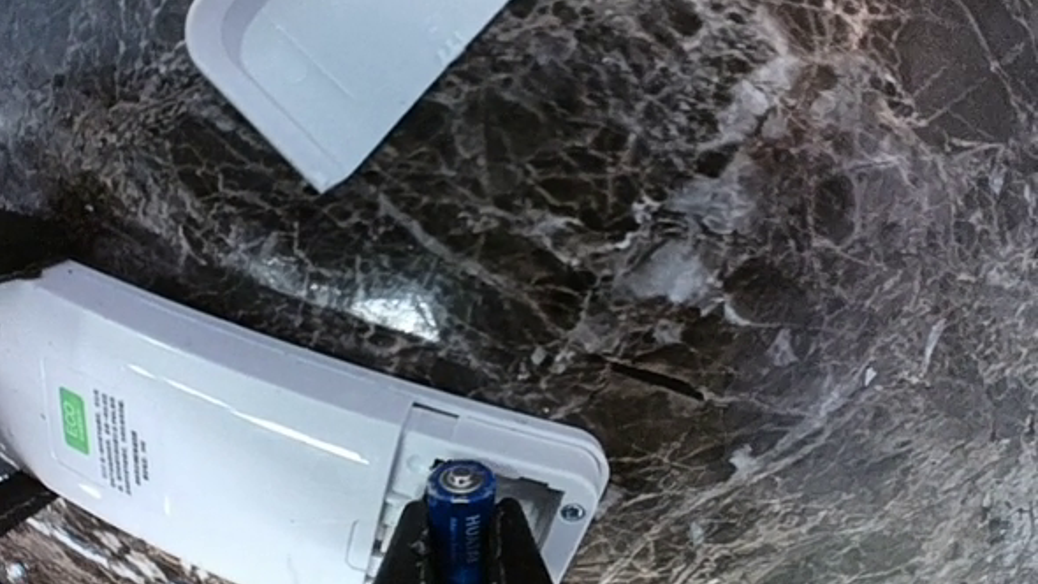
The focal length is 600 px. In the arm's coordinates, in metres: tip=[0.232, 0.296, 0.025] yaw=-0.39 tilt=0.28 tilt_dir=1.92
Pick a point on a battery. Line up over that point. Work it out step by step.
Battery: at (461, 486)
Spot straight below the gripper: (474, 477)
Offset right in the image: about 0.002 m
Offset up in the image: about 0.015 m
Image right, in the arm's axes = (cos(yaw), sin(yaw)) = (cos(-0.39), sin(-0.39)) = (0.925, -0.380)
Image up, in the arm's axes = (-sin(yaw), cos(yaw)) = (0.380, 0.925)
Move = offset right * image right + offset up * image up = 0.002 * (0.925, -0.380) + 0.015 * (0.380, 0.925) = (0.008, 0.013) m
New position = tip + move = (0.232, 0.296) + (0.008, 0.013) = (0.240, 0.309) m
Length of the move = sqrt(0.008^2 + 0.013^2) = 0.015 m
Already lined up (within 0.02 m)? 0.015 < 0.02, so yes
